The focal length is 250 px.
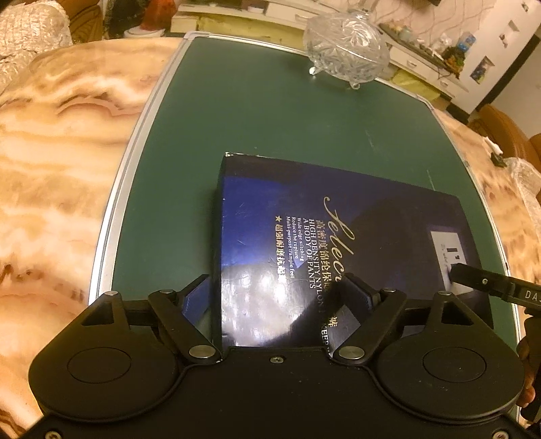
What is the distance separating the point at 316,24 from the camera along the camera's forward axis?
30.6cm

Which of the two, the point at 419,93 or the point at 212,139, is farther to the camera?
the point at 419,93

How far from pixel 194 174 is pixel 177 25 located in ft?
5.212

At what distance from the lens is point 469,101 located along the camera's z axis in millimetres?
1920

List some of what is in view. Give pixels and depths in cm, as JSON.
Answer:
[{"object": "green board", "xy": [270, 111], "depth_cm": 29.2}]

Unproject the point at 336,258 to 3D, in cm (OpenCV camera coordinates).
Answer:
(3.9, 2.6, 15.9)

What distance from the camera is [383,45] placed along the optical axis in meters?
0.317

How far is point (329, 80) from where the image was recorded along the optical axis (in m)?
0.386

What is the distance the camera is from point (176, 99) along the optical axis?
0.259 meters

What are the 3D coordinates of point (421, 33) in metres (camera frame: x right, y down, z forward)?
(1.276, -1.626, 1.496)

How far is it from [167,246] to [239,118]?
16.7 centimetres

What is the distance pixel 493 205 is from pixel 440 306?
1.835 ft

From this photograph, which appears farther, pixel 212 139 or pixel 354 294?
pixel 212 139

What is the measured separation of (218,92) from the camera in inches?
11.23

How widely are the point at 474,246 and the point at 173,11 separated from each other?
1819 millimetres

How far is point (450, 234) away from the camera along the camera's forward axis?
0.211 m

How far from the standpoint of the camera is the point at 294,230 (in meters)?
0.160

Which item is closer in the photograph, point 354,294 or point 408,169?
point 354,294
